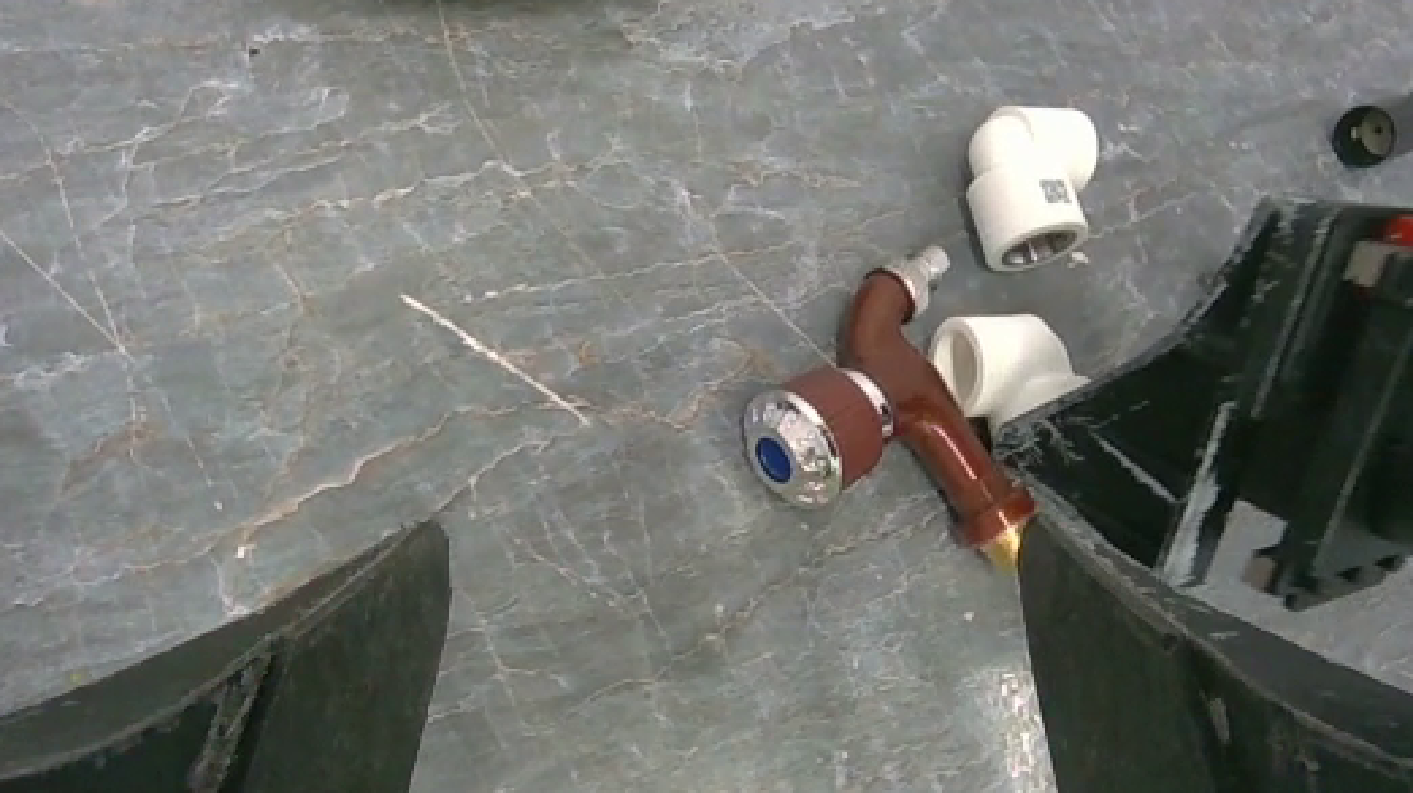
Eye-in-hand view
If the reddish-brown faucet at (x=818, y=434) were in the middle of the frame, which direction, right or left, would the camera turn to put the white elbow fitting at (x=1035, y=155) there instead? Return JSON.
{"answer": "right"}
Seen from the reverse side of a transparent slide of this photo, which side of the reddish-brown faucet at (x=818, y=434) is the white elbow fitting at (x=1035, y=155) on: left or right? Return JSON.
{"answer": "left"}
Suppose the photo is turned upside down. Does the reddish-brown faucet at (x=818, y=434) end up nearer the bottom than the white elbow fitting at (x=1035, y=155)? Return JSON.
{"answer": "no"}
